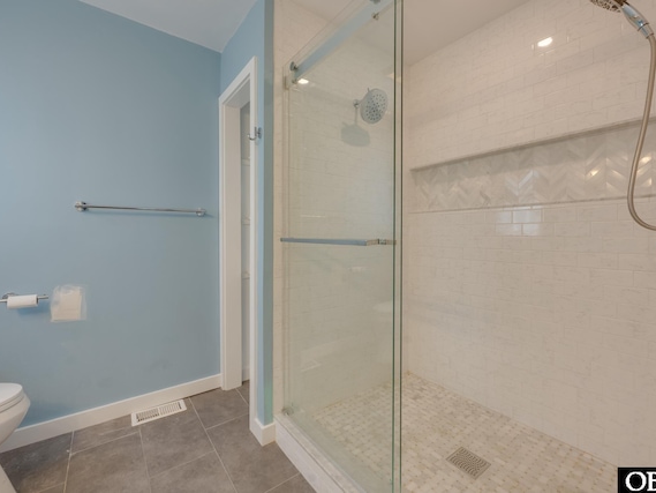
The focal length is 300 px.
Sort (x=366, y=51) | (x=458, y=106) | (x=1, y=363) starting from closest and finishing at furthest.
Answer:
(x=366, y=51)
(x=1, y=363)
(x=458, y=106)

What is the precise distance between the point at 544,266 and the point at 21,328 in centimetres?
294

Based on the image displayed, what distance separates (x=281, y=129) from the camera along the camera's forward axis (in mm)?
1715

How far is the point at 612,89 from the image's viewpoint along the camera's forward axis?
4.67ft

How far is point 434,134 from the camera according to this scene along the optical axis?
2.26 m

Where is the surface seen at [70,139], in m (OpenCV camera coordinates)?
(-1.48, -0.62, 1.75)

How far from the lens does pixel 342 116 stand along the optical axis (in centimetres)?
145

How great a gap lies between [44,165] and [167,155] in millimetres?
624

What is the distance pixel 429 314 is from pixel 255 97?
195 centimetres

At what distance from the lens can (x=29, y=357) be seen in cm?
168

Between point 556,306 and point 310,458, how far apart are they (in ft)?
5.05

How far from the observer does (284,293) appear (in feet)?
5.71

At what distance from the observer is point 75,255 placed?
179 cm

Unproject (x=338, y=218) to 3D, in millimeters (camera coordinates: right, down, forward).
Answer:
(53, -136, 1474)

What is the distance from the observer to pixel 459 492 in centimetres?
134

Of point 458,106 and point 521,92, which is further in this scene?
point 458,106

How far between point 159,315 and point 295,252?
110 centimetres

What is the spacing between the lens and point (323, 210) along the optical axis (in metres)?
1.56

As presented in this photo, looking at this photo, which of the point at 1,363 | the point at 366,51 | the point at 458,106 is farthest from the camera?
the point at 458,106

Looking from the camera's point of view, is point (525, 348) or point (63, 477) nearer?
point (63, 477)

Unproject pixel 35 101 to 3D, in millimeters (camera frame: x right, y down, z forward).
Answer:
(-1594, -792, 1667)

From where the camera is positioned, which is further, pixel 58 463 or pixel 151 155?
pixel 151 155

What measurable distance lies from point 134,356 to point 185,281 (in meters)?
0.55
